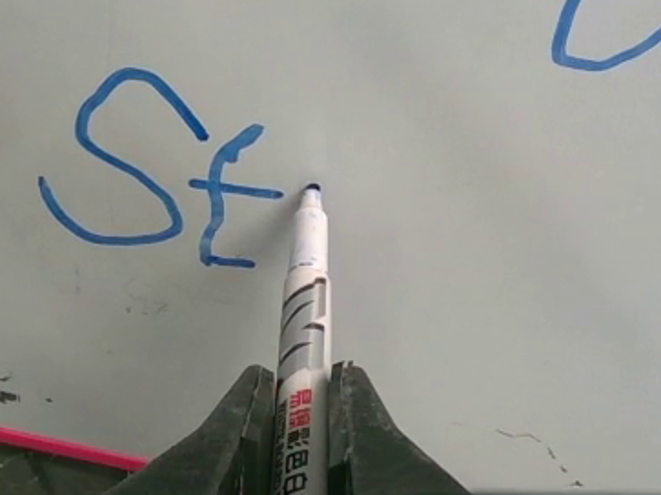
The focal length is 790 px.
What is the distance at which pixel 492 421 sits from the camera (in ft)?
0.778

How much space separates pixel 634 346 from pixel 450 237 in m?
0.068

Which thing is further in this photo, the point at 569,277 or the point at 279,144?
the point at 569,277

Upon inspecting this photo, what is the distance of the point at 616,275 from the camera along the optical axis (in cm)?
20.7

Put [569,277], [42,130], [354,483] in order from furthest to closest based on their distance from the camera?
[569,277]
[42,130]
[354,483]

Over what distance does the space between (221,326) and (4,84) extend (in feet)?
0.263

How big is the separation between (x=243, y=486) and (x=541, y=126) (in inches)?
4.76

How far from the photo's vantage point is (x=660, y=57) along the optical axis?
6.82 inches

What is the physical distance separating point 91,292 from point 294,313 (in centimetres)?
7.2

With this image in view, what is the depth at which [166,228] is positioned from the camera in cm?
19.3

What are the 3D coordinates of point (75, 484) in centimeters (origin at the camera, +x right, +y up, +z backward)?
(-8.5, -8.0, -26.1)

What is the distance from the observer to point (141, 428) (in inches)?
9.21

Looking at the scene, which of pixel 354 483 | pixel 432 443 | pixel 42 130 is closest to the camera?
pixel 354 483

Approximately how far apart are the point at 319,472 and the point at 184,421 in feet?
0.399

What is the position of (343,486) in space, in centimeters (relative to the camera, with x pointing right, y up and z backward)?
(0.2, -3.0, -9.6)

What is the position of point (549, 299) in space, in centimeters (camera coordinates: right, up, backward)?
(5.9, -1.4, -21.1)

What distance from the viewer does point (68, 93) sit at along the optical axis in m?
0.173

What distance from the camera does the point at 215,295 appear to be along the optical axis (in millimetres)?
206

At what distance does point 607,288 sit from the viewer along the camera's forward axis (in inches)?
8.24

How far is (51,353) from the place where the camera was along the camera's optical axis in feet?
0.706

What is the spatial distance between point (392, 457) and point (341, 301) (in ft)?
0.372

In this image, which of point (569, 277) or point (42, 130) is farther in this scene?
point (569, 277)
